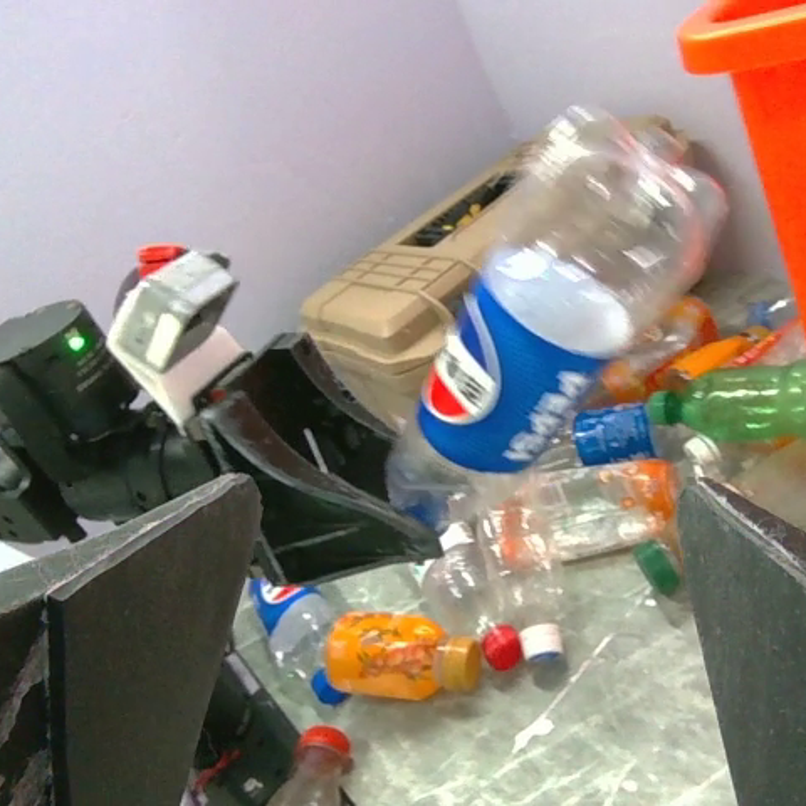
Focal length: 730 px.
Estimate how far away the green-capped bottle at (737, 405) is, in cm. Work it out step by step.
True size ≈ 5.9 cm
Opposite edges: (736, 367), (739, 441)
Size in pixels = √((739 - 736)² + (441 - 367)²) = 74 px
Distance from the camera = focal length · true size / size in pixels = 730 · 5.9 / 74 = 58.2 cm
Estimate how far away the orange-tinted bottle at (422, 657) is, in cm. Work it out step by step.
True size ≈ 12.2 cm
Opposite edges: (326, 652), (481, 661)
Size in pixels = √((481 - 326)² + (661 - 652)²) = 155 px
Distance from the camera = focal length · true size / size in pixels = 730 · 12.2 / 155 = 57.5 cm
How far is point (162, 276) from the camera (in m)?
0.30
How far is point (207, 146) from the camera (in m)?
0.81
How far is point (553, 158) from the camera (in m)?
0.24
